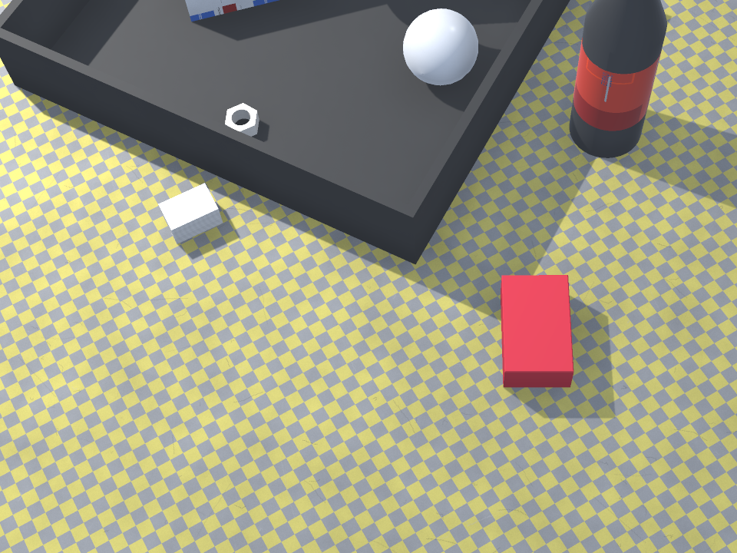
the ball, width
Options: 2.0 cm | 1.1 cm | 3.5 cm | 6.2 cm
6.2 cm
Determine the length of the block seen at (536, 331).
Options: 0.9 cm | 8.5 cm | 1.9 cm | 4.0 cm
8.5 cm
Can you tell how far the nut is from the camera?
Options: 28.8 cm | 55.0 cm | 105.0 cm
105.0 cm
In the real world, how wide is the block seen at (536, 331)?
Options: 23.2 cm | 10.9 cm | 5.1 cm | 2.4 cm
5.1 cm
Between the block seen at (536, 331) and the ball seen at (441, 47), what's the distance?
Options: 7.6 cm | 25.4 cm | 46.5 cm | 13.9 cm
25.4 cm
